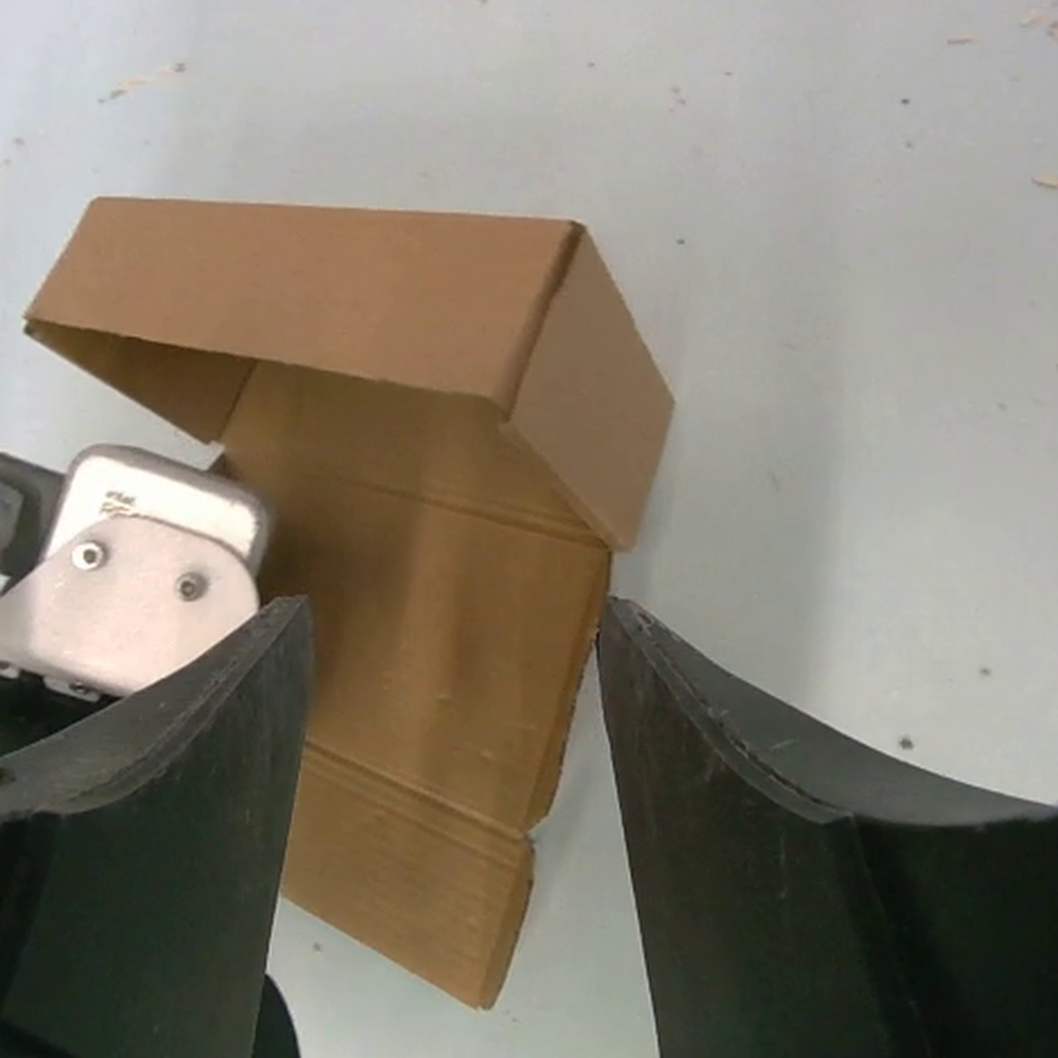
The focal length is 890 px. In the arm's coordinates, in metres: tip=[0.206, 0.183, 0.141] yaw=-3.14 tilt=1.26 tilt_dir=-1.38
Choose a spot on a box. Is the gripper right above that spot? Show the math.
Box: at (383, 313)
Going straight down, the gripper lands at: (683, 695)
Offset right in the image ~ -0.038 m
Offset up in the image ~ 0.085 m
Image right, in the arm's axes = (cos(yaw), sin(yaw)) = (cos(-3.14), sin(-3.14)) = (-1.000, -0.002)
Image up, in the arm's axes = (-sin(yaw), cos(yaw)) = (0.002, -1.000)
Move = offset right * image right + offset up * image up = -0.038 * (-1.000, -0.002) + 0.085 * (0.002, -1.000) = (0.038, -0.085) m
Goal = tip + move = (0.206, 0.183) + (0.038, -0.085) = (0.244, 0.098) m
Length of the move = sqrt(0.038**2 + (-0.085)**2) = 0.093 m
Lined up (within 0.02 m)? 0.093 >= 0.02, so no
